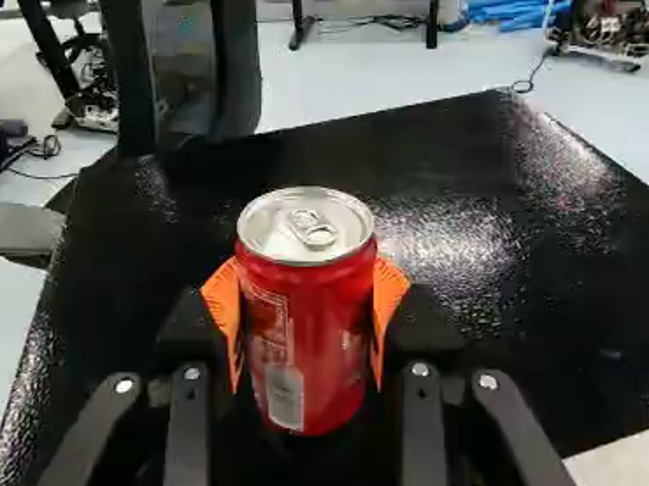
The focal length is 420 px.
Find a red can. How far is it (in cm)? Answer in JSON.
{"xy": [307, 248], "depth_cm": 15.7}
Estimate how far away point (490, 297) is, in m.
0.267
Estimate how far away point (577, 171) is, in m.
0.351
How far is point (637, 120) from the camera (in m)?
1.837
